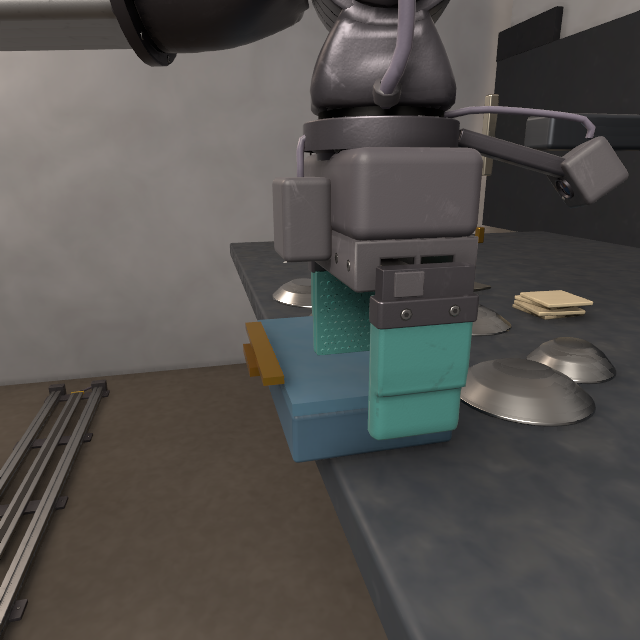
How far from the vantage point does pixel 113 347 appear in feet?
8.946

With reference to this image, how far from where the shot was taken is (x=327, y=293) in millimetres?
287

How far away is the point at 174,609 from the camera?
1290 mm

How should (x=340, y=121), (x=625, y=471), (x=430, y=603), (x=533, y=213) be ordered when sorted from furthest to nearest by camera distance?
(x=533, y=213), (x=625, y=471), (x=430, y=603), (x=340, y=121)

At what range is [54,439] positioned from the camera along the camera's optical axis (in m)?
2.058

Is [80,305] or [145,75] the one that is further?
[80,305]

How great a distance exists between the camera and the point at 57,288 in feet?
8.435

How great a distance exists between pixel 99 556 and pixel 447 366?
1.616 meters

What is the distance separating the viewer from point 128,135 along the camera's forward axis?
2446mm

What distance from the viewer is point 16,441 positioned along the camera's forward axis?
82.57 inches

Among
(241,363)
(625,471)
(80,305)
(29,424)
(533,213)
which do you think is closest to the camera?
(625,471)

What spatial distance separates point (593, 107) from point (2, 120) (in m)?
2.630

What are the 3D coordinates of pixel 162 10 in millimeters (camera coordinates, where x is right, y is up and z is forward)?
(-61, 120, 190)

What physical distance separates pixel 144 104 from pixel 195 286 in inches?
37.49

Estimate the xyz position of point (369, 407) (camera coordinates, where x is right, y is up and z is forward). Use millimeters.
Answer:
(21, -36, 203)

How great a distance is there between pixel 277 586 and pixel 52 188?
2.141 metres

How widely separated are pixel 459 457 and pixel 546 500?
0.083 m

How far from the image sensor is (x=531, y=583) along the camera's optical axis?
318 millimetres

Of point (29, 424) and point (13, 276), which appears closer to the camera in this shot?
point (29, 424)

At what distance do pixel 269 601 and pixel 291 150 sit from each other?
7.043 ft

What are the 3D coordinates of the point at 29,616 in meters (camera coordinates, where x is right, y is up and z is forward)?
(-0.757, -0.773, 1.272)

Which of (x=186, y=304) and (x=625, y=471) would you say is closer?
(x=625, y=471)

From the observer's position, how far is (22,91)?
229.0 cm
